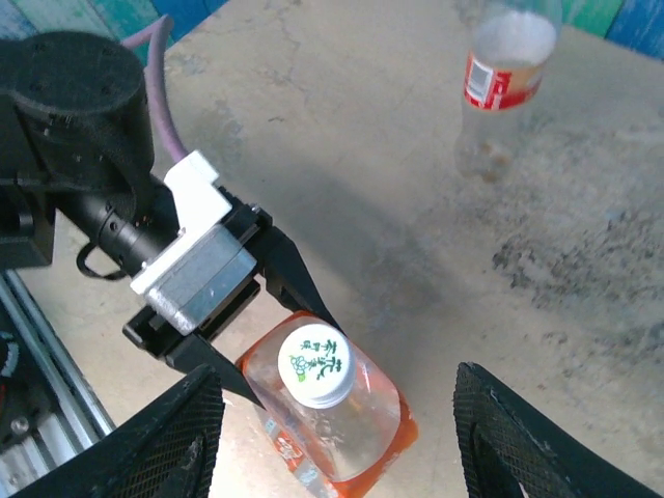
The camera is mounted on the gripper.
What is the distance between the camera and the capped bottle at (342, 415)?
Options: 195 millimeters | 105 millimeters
195 millimeters
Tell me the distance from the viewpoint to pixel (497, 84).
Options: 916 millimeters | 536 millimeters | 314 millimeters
314 millimeters
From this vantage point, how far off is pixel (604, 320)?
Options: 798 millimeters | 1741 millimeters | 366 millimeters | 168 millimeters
366 millimeters
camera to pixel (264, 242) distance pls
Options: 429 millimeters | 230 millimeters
230 millimeters
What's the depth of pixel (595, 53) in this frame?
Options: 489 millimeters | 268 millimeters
489 millimeters
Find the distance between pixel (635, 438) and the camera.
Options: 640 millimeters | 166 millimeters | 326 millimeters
326 millimeters
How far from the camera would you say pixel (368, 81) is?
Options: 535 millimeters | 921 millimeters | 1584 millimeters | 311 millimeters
535 millimeters
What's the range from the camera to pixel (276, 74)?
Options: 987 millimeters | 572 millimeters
572 millimeters
